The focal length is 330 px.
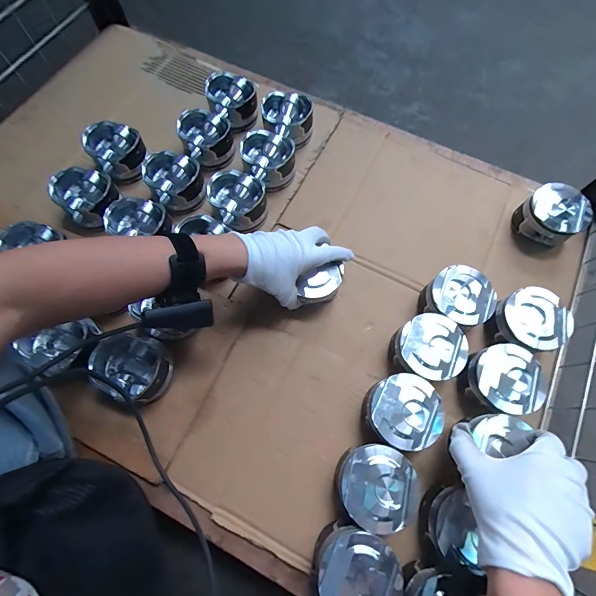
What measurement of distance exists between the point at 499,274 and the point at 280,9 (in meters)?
0.951

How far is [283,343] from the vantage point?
46.7 cm

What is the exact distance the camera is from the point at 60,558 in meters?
0.250

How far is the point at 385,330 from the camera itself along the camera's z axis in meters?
0.480

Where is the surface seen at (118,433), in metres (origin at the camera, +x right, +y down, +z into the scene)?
(-0.224, 0.169, 0.417)

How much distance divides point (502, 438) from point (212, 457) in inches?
13.31

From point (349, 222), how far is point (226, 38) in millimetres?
663

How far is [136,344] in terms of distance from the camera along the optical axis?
40.6 cm

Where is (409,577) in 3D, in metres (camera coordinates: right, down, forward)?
(0.119, 0.299, 0.357)

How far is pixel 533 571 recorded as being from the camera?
0.823ft

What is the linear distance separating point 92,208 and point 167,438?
334 millimetres

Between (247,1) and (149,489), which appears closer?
(149,489)

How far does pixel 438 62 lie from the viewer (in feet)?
2.994

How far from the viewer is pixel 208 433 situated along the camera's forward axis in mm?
423

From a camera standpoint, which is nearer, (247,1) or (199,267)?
(199,267)

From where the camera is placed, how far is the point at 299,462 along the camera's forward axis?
0.424 metres

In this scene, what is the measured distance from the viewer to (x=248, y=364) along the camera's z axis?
452 millimetres

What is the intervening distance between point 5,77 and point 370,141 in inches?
25.34

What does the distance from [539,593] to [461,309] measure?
28.3cm

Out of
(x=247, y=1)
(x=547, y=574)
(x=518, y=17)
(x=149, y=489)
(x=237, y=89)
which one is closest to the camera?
(x=547, y=574)

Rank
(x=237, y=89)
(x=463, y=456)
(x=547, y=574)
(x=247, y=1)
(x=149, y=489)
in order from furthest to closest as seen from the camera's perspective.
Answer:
(x=247, y=1)
(x=237, y=89)
(x=149, y=489)
(x=463, y=456)
(x=547, y=574)

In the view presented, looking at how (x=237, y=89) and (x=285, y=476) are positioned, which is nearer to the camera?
(x=285, y=476)

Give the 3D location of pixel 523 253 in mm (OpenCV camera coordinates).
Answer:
(356, -71, 529)
